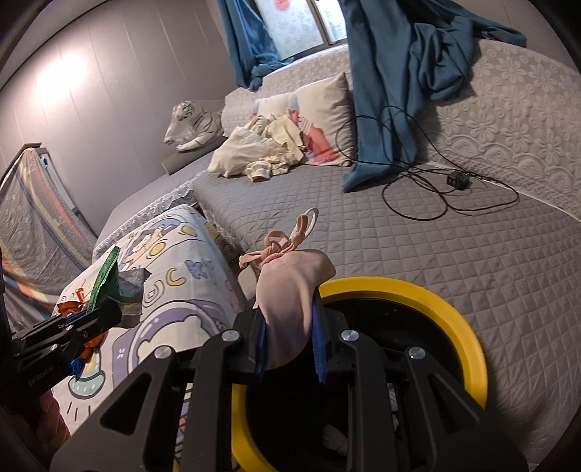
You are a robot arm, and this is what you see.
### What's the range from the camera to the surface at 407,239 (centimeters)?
About 41.9 centimeters

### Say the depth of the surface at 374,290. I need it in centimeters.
About 25.2 centimeters

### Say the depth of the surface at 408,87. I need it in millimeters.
About 520 millimeters

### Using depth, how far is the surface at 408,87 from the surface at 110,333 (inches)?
About 38.7 inches

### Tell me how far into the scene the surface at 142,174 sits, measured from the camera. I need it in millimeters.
About 1915 millimeters

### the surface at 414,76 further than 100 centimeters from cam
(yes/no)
No

